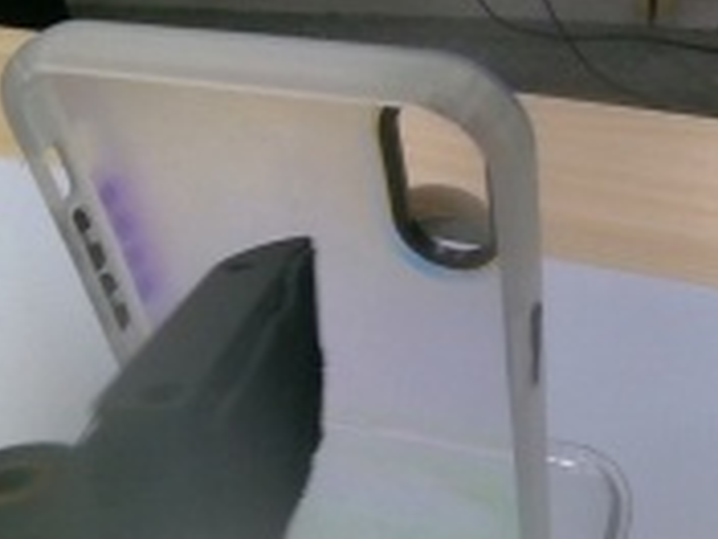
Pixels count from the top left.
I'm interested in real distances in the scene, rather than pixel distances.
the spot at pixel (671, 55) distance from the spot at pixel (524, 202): 146 centimetres
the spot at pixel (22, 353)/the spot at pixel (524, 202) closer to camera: The spot at pixel (524, 202)
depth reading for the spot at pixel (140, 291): 15 centimetres
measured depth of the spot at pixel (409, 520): 18 centimetres
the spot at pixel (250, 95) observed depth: 12 centimetres
